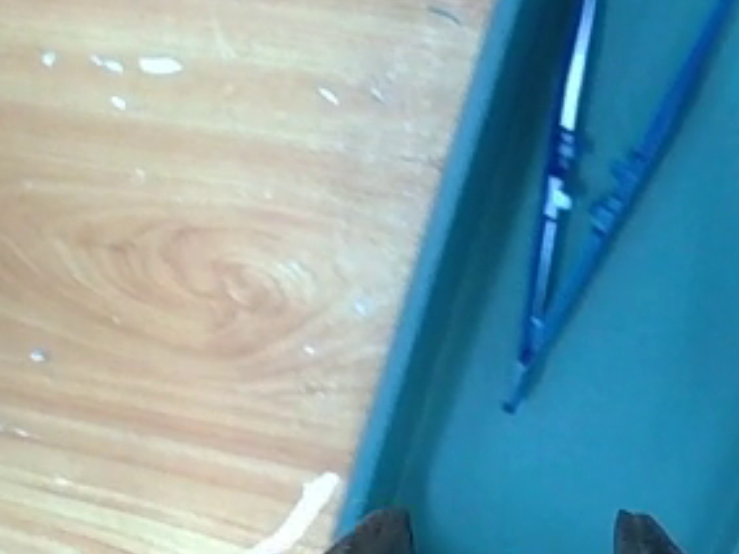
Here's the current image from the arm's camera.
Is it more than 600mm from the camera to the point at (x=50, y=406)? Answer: No.
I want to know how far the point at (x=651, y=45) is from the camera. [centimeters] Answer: 21.6
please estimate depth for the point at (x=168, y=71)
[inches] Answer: 10.0
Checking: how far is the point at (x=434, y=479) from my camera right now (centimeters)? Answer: 25.4
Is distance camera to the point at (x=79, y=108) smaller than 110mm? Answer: No.
